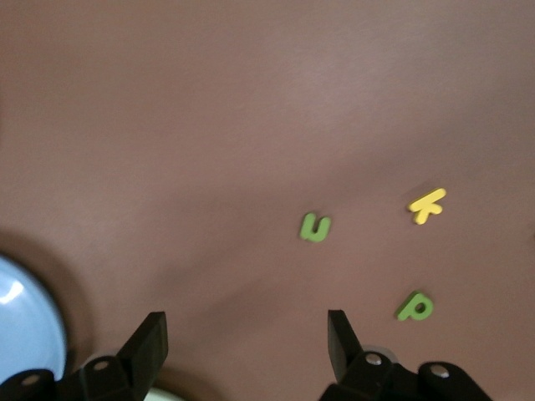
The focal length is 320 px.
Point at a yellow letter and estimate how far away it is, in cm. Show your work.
Pixel: (427, 205)
Opposite edges: (423, 195), (435, 215)
Span in pixels = sqrt((435 - 423)**2 + (215 - 195)**2) = 23 px
Real span ~ 2.2 cm
Distance = focal length * real span / span in pixels = 320 * 2.2 / 23 = 30.6 cm
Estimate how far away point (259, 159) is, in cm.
29.4
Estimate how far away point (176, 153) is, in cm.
29.3
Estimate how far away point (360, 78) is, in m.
0.284
